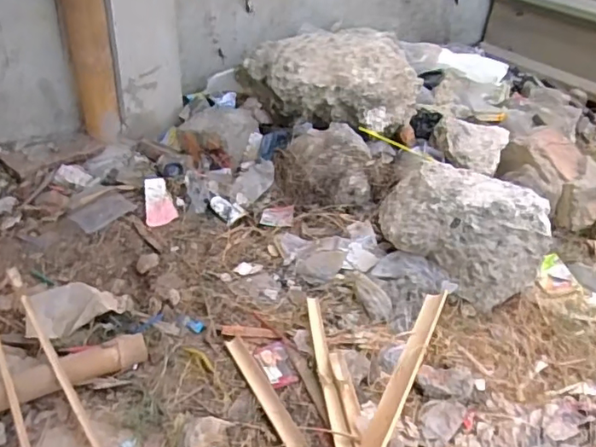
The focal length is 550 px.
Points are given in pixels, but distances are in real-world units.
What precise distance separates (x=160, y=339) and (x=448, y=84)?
115.2 cm

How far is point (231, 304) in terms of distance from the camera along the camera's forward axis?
1073mm

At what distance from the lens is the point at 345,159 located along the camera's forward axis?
4.157 ft

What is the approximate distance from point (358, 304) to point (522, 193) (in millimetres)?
392

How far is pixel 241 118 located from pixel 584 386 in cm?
96.4

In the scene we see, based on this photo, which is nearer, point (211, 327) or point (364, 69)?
point (211, 327)

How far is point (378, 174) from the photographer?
129.7 cm

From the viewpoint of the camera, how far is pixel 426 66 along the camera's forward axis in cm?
172.7

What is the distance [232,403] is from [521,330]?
58.0 centimetres

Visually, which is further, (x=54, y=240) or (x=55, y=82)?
(x=55, y=82)

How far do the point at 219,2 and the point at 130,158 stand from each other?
0.475 m

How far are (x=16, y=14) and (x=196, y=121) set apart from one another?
1.471ft

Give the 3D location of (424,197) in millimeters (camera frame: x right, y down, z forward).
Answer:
(261, -54, 1136)

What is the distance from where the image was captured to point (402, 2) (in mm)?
1760

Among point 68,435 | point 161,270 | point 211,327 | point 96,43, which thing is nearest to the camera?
point 68,435

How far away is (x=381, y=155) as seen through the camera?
1.379m

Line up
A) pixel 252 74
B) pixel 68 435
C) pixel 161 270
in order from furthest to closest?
1. pixel 252 74
2. pixel 161 270
3. pixel 68 435

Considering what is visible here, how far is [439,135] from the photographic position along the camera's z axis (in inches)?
55.25

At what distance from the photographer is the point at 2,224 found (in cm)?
119.1

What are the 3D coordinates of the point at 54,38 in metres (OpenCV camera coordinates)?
(-0.560, -0.426, 1.304)

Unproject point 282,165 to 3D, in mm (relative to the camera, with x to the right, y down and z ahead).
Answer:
(-36, -140, 1330)

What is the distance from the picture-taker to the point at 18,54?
50.40 inches
